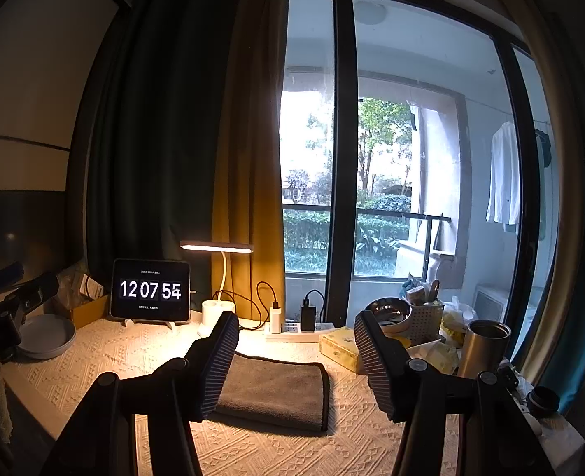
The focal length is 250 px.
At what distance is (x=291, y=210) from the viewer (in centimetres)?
84.9

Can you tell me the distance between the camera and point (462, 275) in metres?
2.04

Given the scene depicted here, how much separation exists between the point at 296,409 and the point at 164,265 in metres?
0.55

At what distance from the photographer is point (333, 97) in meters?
0.77

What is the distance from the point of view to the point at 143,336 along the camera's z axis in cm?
54.6

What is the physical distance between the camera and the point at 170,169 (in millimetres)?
642

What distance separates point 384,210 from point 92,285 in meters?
2.24

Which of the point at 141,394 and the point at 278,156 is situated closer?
the point at 141,394

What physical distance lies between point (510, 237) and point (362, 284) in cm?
148.3

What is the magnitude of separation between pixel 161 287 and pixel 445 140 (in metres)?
2.50

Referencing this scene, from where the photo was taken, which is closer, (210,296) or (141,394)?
(141,394)

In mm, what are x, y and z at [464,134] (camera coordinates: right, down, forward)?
(1633, -1006, 1864)

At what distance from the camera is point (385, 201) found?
7.282ft

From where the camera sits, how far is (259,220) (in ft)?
2.16

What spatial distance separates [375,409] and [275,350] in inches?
11.49

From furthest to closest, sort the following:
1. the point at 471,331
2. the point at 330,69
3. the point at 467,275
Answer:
the point at 467,275
the point at 330,69
the point at 471,331

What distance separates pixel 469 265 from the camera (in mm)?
1991

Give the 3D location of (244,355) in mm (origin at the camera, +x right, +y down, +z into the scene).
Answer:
(-109, 261, 520)

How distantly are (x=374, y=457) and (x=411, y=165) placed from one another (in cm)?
229.4

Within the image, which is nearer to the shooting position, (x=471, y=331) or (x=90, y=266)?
(x=471, y=331)

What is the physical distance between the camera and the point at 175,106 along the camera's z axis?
1.999ft

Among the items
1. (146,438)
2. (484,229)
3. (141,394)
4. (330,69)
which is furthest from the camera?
(484,229)

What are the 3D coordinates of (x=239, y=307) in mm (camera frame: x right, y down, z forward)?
(-157, 205, 722)
